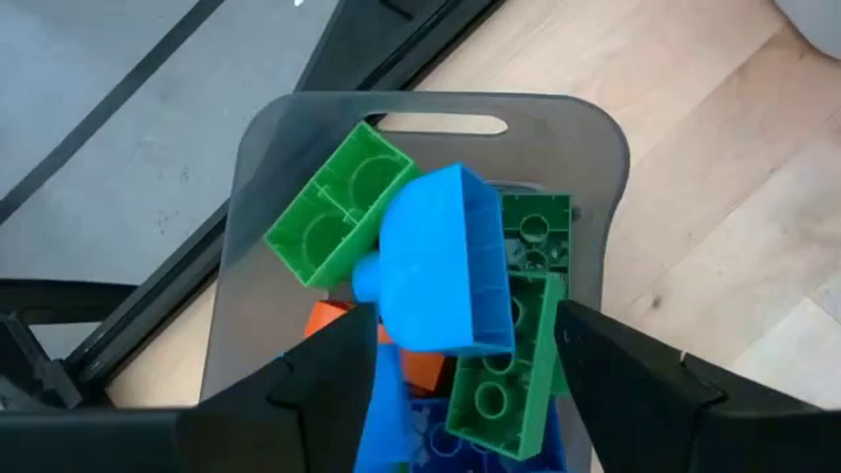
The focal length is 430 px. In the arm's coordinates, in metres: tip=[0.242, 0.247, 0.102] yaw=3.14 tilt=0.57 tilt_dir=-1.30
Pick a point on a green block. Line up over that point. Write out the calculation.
Green block: at (319, 237)
Going straight down, the gripper lands at: (481, 320)
Offset right in the picture ≈ -0.057 m
Offset up in the picture ≈ 0.030 m
Picture right, in the arm's axes = (cos(yaw), sin(yaw)) = (cos(3.14), sin(3.14)) = (-1.000, 0.002)
Picture up, in the arm's axes = (-sin(yaw), cos(yaw)) = (-0.002, -1.000)
Move = offset right · picture right + offset up · picture up = -0.057 · (-1.000, 0.002) + 0.030 · (-0.002, -1.000) = (0.057, -0.030) m
Goal = tip + move = (0.242, 0.247) + (0.057, -0.030) = (0.299, 0.217) m
Length of the move = √(0.057² + (-0.030)²) = 0.064 m
Already lined up (within 0.02 m)? 0.064 ≥ 0.02, so no
